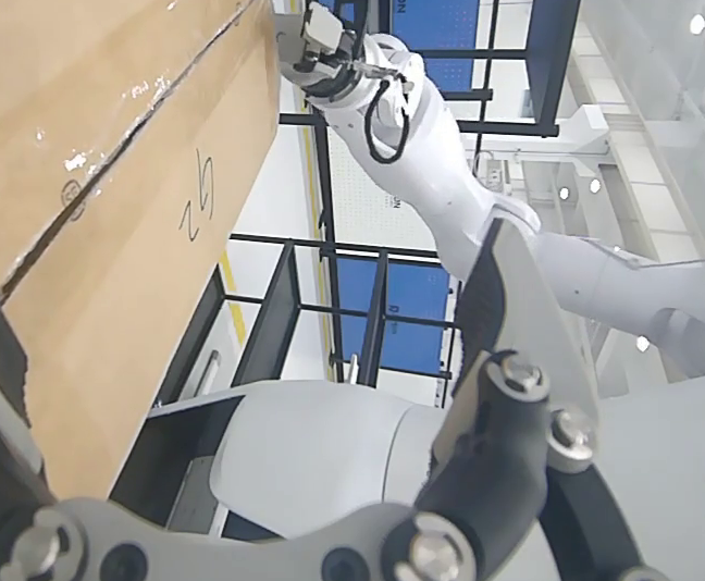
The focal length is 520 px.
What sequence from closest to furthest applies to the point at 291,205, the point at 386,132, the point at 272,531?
1. the point at 386,132
2. the point at 272,531
3. the point at 291,205

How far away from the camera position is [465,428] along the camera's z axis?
0.09m

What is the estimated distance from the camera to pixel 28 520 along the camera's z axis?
63 millimetres

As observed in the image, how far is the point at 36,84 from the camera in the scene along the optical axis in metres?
0.12

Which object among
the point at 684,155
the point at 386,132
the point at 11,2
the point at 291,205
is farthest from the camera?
the point at 684,155

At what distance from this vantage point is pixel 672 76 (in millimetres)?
4937

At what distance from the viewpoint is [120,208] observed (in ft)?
0.58

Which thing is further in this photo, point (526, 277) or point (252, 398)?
point (252, 398)

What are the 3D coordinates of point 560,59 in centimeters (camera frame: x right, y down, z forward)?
(36.8, -40.5, 94.8)

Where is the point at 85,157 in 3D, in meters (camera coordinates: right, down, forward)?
(-0.085, -0.042, 0.152)

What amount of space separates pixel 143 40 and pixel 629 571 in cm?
19.9

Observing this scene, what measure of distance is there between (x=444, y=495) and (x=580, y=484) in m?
0.02

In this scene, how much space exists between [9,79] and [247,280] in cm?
250.7

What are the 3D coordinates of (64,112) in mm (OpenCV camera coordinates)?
(-86, -53, 138)

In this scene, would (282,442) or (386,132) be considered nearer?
(386,132)

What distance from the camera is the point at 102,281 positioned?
170 millimetres

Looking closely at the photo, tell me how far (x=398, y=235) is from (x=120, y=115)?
3637mm

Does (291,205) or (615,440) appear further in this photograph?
(291,205)

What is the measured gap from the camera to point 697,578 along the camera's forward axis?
0.41 metres

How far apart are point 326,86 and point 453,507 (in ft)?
1.31

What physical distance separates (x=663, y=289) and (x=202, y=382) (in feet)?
5.80

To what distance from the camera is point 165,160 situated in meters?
0.21

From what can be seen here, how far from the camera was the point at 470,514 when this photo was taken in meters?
0.07
